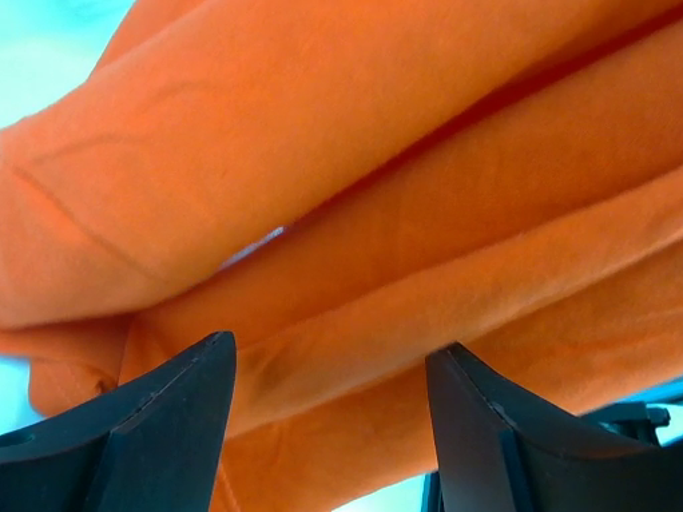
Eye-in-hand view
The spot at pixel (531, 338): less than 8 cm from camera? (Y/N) N
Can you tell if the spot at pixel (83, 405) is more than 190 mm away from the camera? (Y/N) N
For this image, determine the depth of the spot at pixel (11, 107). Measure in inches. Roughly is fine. 9 in
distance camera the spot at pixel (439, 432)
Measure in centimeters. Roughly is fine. 12 cm
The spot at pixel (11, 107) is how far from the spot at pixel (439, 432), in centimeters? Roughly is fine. 23 cm
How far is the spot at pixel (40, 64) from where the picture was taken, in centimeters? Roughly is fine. 26 cm
